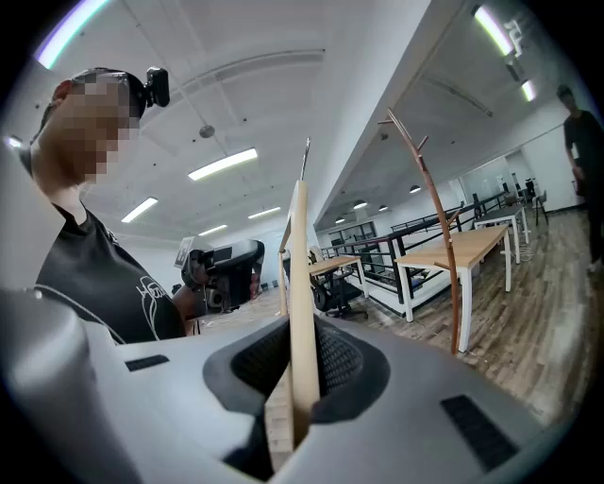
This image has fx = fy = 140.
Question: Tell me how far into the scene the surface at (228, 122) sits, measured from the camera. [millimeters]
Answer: 1857 millimeters

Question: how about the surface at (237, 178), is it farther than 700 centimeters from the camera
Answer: no

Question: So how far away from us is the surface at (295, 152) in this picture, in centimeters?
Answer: 323.7 centimeters

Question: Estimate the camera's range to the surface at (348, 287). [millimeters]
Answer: 1788 millimeters

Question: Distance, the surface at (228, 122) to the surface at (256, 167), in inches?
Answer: 60.4 inches

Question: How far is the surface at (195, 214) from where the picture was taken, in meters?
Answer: 4.332 meters

